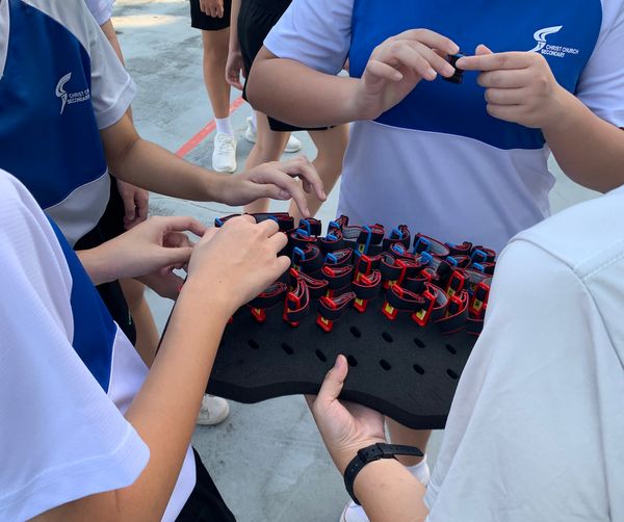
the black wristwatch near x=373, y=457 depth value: 90.5 cm
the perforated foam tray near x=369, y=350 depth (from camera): 98.4 cm
